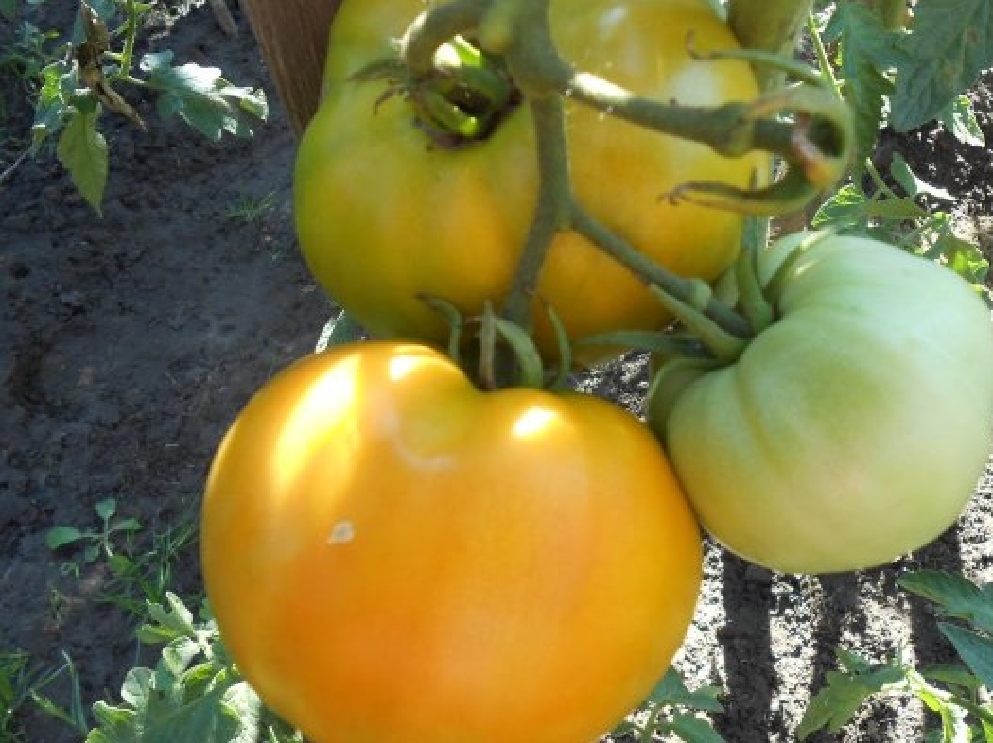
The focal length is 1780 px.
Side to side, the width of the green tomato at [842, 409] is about 6.6 centimeters.
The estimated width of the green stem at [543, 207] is 0.6 centimeters.
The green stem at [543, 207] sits 33.7 centimeters from the camera.
